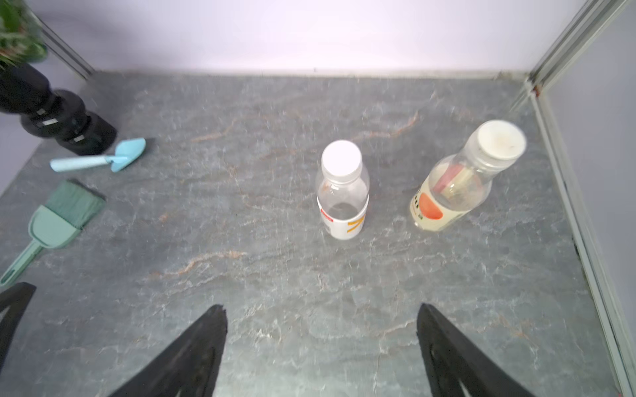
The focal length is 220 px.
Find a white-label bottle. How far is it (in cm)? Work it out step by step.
Pixel: (343, 202)
Endpoints: (316, 189), (369, 190)
Size in the image = sqrt((369 - 316)^2 + (190 - 189)^2) = 53 px
Actual size: about 6.0 cm
Distance = focal length * actual size / size in the image = 220 * 6.0 / 53 = 24.9 cm
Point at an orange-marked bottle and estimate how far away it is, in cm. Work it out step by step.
Pixel: (448, 193)
Endpoints: (414, 222), (520, 129)
Size in the image = sqrt((520 - 414)^2 + (222 - 129)^2) = 141 px
Actual size: about 17.4 cm
Distance = focal length * actual size / size in the image = 220 * 17.4 / 141 = 27.1 cm
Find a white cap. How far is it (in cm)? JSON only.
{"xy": [502, 139], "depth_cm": 19.5}
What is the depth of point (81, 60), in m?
0.620
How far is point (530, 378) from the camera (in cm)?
27.9
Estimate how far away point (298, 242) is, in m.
0.378
